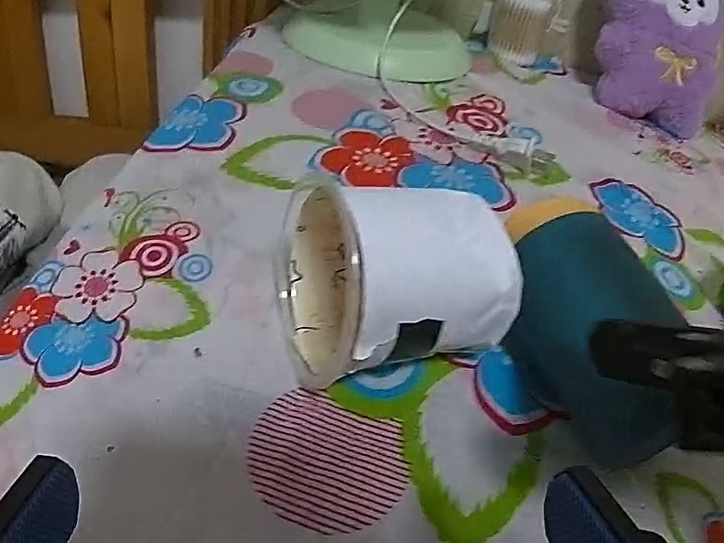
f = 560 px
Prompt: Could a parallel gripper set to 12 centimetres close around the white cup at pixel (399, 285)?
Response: yes

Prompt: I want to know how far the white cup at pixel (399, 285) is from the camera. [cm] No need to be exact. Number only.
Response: 18

